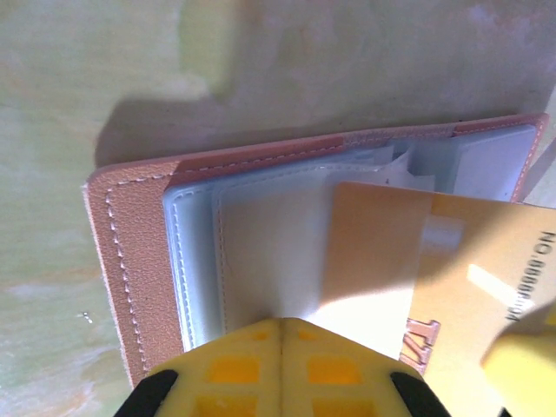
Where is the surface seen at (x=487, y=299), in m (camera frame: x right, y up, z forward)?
(0.048, -0.021, 0.078)

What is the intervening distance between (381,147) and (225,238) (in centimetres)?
4.9

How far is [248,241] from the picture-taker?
0.076 metres

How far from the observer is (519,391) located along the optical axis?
77 millimetres

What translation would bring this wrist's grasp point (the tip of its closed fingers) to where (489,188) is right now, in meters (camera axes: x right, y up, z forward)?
(0.070, 0.036, 0.019)

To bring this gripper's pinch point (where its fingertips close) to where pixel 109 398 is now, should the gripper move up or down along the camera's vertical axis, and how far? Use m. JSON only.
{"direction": "down", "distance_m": 0.018}

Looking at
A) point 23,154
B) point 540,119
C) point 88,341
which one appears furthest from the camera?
point 540,119

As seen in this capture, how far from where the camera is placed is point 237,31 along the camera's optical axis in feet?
0.214

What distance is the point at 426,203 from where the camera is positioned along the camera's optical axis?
0.258 feet

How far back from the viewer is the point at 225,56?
6.6 centimetres

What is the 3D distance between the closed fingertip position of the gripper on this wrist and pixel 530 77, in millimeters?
125

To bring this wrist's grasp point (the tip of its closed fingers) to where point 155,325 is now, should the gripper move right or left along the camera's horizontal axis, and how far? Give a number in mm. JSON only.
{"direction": "left", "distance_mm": 30}

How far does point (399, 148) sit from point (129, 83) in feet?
0.228

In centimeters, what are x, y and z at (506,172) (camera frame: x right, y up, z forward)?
(7.9, 1.2, 11.8)

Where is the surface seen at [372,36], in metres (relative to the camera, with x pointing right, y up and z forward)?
(0.023, 0.041, 0.082)

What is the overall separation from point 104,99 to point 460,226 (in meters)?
0.077

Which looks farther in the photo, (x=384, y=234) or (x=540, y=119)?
(x=540, y=119)

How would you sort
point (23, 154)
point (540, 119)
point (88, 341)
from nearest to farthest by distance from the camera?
point (23, 154), point (88, 341), point (540, 119)

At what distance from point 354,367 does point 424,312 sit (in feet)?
0.099

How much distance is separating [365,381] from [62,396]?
0.069 meters

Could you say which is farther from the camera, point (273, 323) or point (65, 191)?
point (273, 323)

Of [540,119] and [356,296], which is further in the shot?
[540,119]

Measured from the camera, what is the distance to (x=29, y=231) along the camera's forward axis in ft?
0.199

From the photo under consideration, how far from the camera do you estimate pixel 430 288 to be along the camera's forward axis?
0.274ft

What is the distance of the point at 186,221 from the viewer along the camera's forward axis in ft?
0.221

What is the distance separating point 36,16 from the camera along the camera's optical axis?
1.96 inches

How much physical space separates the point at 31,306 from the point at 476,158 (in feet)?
0.389
